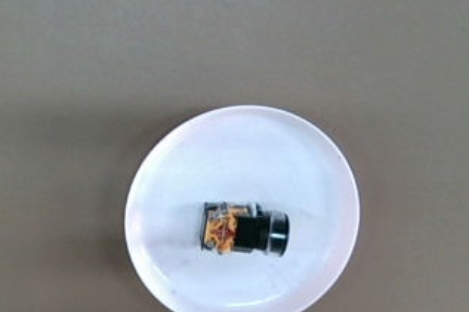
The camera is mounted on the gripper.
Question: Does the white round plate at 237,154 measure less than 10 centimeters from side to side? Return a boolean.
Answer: False

